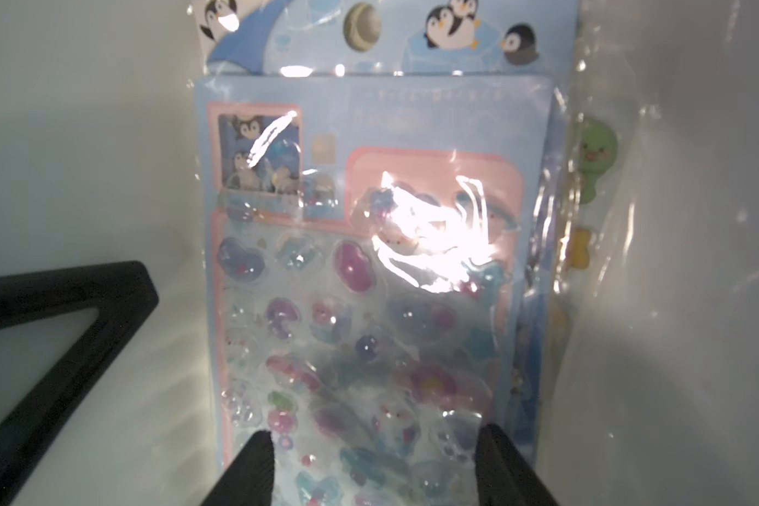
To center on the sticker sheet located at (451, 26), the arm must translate right.
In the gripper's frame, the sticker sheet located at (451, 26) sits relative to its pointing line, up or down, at 92 mm up.
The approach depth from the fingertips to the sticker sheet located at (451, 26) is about 26 mm.
